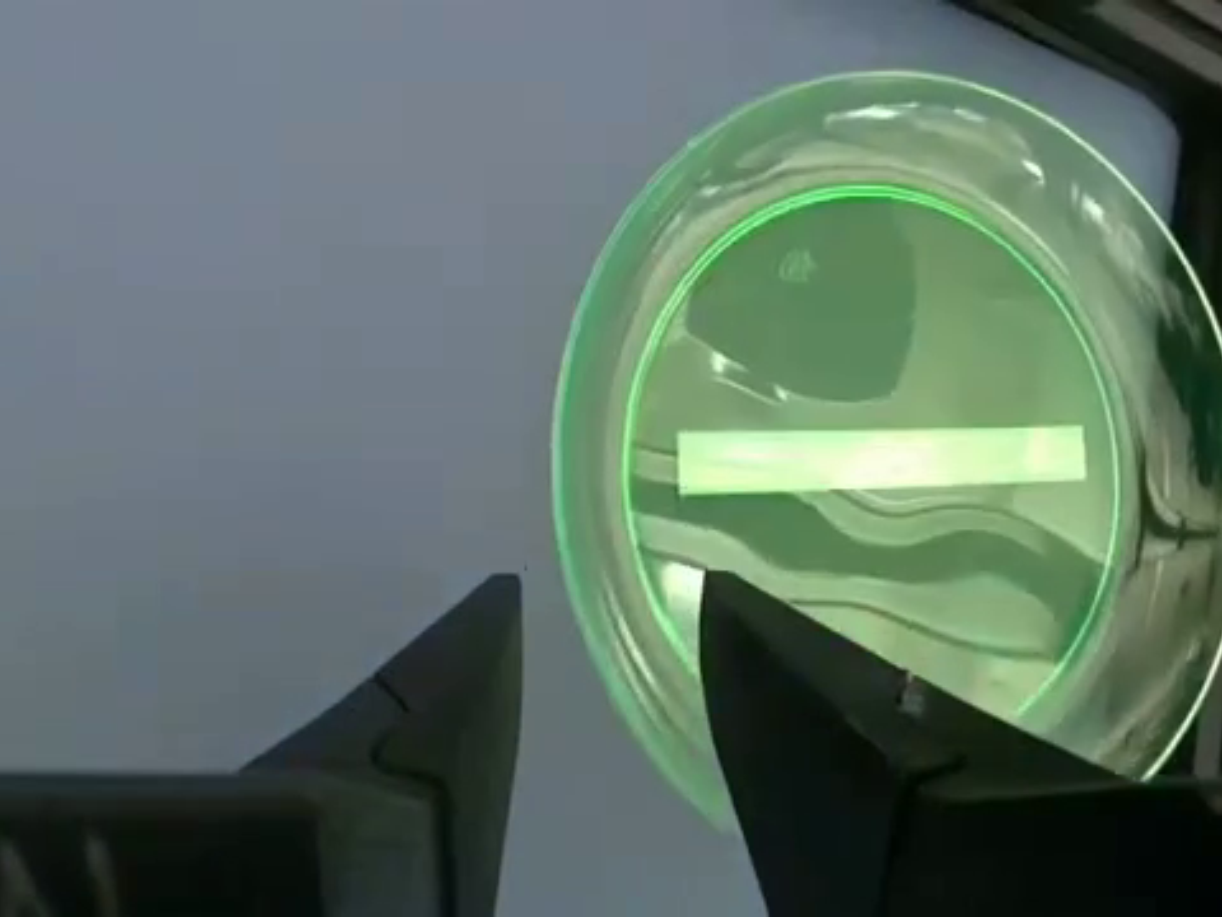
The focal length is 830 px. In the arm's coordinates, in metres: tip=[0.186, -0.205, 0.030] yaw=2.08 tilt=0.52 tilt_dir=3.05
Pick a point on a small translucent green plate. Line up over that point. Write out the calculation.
Small translucent green plate: pixel (907, 447)
Where the gripper would land: (521, 580)
Gap right in the image ≈ 0.083 m
Gap up in the image ≈ 0.026 m
Image right, in the arm's axes = (cos(yaw), sin(yaw)) = (cos(2.08), sin(2.08)) = (-0.487, 0.873)
Image up, in the arm's axes = (-sin(yaw), cos(yaw)) = (-0.873, -0.487)
Move = gap right * image right + gap up * image up = 0.083 * (-0.487, 0.873) + 0.026 * (-0.873, -0.487) = (-0.063, 0.060) m
New position = tip + move = (0.186, -0.205) + (-0.063, 0.060) = (0.123, -0.145) m
Distance to move = sqrt((-0.063)^2 + 0.060^2) = 0.087 m
Lined up before the move (within 0.02 m)? 0.087 >= 0.02, so no
